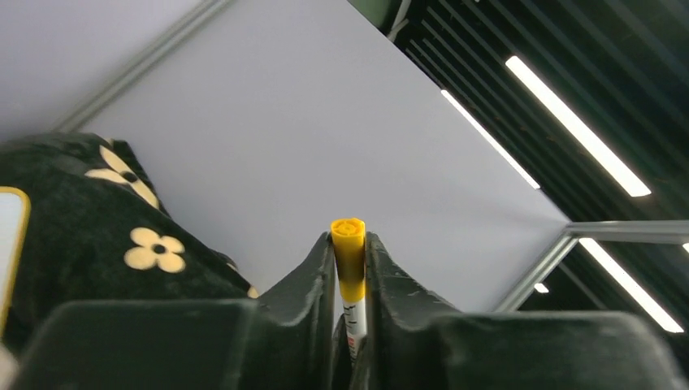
Point column 348, row 254 sits 5 inches from the camera.
As far as I can tell, point column 282, row 97 is 34 inches from the camera.
The image puts point column 449, row 260 at a depth of 34 inches.
Ranking point column 181, row 245 and point column 235, row 96 by depth, the farther comes out as point column 235, row 96.
From where the picture was taken, point column 414, row 210 is about 34 inches away.
Taking depth into account, point column 282, row 97 and point column 193, row 67 are 9 inches apart.
The camera depth at point column 193, row 67 is 34 inches.
The estimated distance from point column 348, row 254 to point column 181, row 245 is 26 inches.
